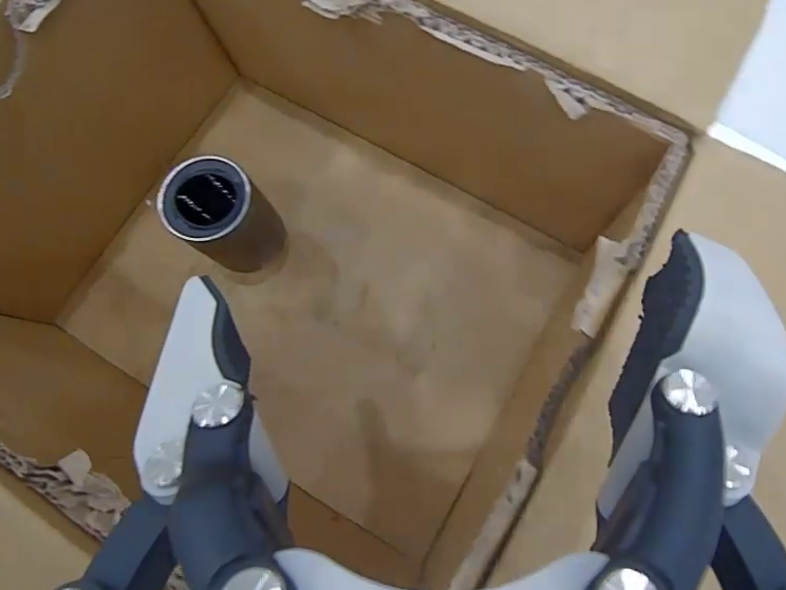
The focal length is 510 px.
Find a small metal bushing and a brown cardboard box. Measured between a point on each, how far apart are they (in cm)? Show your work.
Small metal bushing: at (210, 204), depth ≈ 29.6 cm
Brown cardboard box: at (464, 11), depth ≈ 20.4 cm
Gap in the image plane ≈ 16.4 cm
Depth gap = 29.6 − 20.4 = 9.2 cm
Total distance = √(gap in the image plane² + depth gap²) = √(16.4² + 9.2²) = 18.8 cm
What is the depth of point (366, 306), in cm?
32.9
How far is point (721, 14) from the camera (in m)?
0.196
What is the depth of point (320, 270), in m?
0.337
